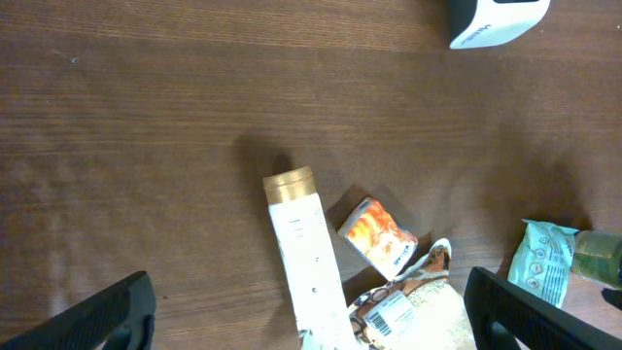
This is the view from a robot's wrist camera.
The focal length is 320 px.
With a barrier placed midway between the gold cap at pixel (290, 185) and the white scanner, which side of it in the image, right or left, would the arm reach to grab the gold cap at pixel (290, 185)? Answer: left
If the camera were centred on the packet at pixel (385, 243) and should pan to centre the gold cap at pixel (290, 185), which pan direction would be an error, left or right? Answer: right
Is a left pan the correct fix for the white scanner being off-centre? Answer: no
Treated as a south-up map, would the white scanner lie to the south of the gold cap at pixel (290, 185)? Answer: yes
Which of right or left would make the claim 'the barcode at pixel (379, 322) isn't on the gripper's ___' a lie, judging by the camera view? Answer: right
